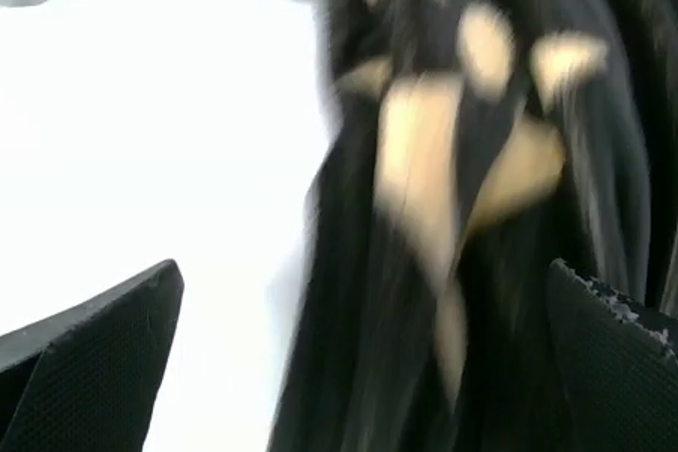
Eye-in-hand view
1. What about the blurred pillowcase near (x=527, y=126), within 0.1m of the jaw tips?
Yep.
